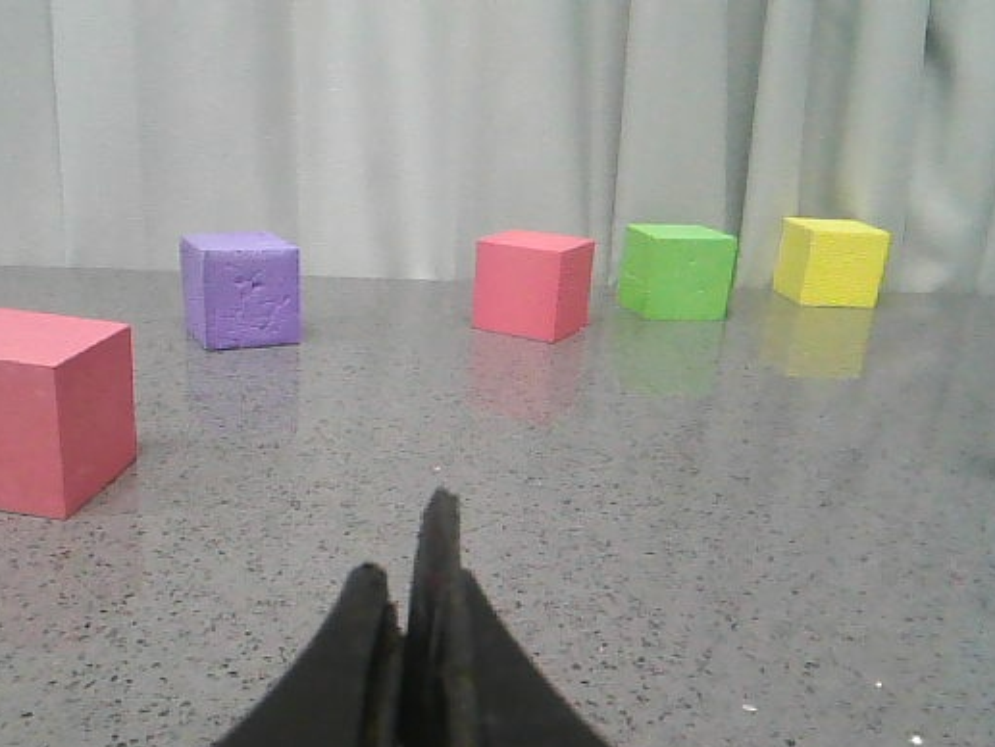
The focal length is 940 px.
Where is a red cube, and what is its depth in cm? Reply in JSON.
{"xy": [20, 395], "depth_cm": 33.9}
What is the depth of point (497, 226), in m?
0.774
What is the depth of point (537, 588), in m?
0.323
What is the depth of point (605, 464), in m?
0.428
